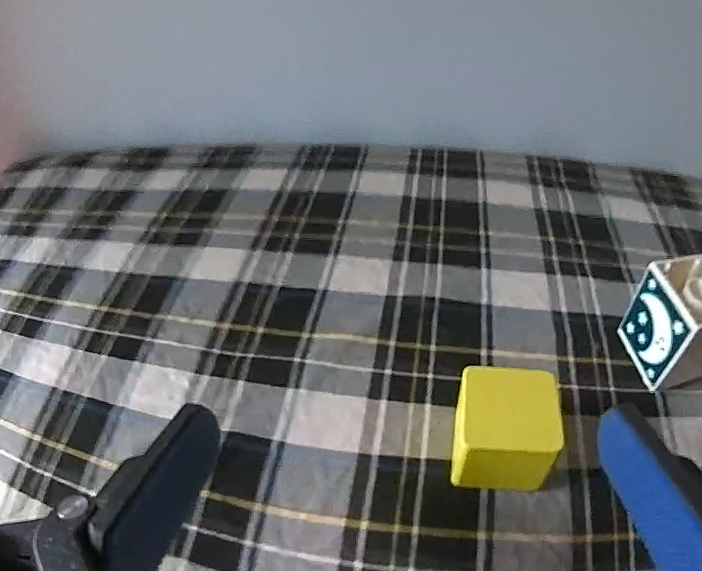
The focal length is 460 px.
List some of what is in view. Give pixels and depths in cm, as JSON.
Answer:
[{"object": "yellow cube", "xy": [507, 437], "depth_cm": 11.3}, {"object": "white toy brick", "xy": [684, 324], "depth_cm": 11.6}]

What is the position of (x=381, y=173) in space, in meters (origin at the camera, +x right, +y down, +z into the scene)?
(0.016, -0.062, 0.252)

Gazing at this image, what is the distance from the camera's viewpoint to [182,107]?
0.930ft

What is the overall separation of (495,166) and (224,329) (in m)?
0.174

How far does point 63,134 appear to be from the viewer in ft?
1.033

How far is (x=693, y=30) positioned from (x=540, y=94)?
4.20 inches

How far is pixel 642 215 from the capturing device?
8.37 inches

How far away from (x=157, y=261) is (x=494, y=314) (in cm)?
16.1

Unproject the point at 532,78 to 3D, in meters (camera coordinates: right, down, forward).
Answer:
(0.101, -0.119, 0.229)

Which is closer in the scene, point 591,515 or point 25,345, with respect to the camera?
point 591,515

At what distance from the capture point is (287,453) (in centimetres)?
14.3

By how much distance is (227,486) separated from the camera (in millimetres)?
136

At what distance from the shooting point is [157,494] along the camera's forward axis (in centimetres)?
7.8

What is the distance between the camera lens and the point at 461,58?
231 millimetres

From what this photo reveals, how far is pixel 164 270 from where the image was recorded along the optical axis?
0.692 feet

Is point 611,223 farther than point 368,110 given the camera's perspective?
No

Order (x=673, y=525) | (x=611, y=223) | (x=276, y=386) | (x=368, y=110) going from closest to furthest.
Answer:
(x=673, y=525)
(x=276, y=386)
(x=611, y=223)
(x=368, y=110)

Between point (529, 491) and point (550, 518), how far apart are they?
11mm
